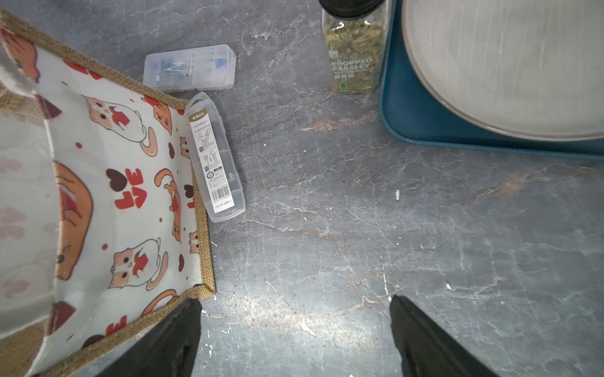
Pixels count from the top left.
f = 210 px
The arm's lateral step to align the jaws with the canvas bag at x=105, y=257 is 12 centimetres left.
My fingers reach the pale round plate at x=508, y=59 once I move 17 centimetres right, 10 centimetres up and 13 centimetres forward.
For the arm to point straight at the blue tray at x=416, y=118, its up/down shift in the gripper's own frame is 6 centimetres up.
Seen from the wrist camera, the blue tray at x=416, y=118 is offset from the fingertips by 11 centimetres right.
